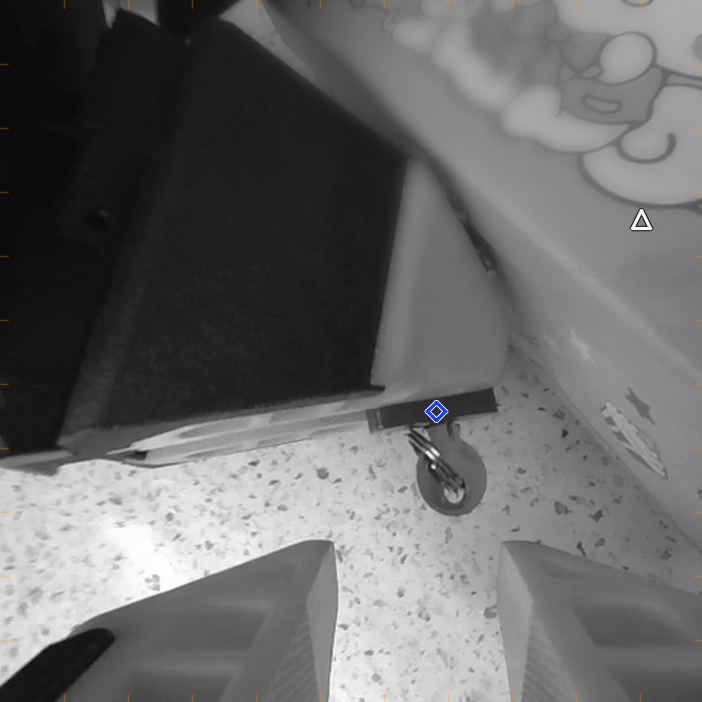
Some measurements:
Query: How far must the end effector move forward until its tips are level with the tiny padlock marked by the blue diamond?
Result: 0.7 in
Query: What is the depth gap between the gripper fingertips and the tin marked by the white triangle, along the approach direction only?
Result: 0.3 in
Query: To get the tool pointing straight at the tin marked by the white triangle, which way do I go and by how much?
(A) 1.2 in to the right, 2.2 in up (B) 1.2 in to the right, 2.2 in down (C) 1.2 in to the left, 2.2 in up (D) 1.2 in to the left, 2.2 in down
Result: (A) 1.2 in to the right, 2.2 in up
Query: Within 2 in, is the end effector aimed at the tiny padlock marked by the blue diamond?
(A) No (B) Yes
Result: (B) Yes
